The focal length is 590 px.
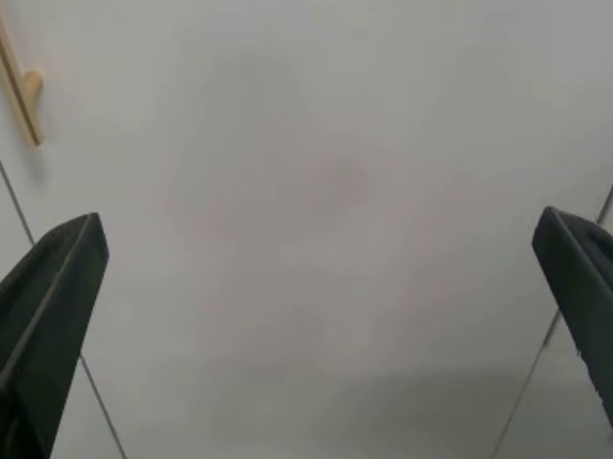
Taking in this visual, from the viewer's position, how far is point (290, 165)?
0.369 meters

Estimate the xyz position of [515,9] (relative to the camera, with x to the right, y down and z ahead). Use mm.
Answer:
(109, -115, 315)

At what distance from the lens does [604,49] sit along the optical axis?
1.097ft

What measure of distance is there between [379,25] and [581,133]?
0.496ft

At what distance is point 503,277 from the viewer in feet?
1.495

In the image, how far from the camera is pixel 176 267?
42.3cm

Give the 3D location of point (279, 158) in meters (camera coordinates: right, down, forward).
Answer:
(-0.017, -0.044, 0.366)

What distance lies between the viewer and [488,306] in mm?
478

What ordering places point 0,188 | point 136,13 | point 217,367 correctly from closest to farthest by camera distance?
point 136,13 → point 0,188 → point 217,367

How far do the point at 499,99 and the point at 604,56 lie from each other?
0.059 m

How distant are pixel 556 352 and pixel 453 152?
0.263m

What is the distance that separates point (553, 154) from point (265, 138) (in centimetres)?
18.4

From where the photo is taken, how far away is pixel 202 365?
1.662ft

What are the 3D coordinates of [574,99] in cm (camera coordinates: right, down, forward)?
(15.8, -7.7, 35.4)

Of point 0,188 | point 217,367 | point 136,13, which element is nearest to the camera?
point 136,13

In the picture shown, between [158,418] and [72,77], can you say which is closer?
[72,77]

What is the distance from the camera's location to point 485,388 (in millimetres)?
562

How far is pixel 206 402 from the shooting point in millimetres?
550

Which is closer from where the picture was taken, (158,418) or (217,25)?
(217,25)

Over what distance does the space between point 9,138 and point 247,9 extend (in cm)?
16.2

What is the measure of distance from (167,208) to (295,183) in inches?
3.43

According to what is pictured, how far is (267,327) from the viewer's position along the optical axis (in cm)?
47.7

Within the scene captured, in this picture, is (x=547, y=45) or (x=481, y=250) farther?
(x=481, y=250)
